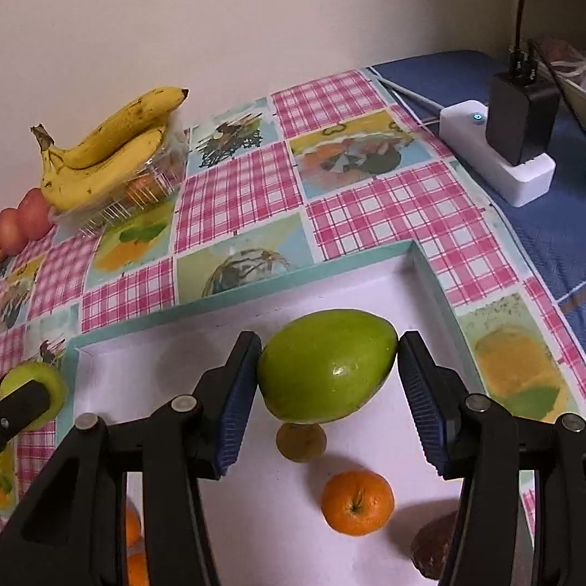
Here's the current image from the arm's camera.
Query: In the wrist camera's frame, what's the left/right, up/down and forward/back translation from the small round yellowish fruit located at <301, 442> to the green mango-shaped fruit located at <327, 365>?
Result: right: 0.01 m; up: 0.06 m; back: 0.05 m
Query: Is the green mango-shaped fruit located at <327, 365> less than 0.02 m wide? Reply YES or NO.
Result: NO
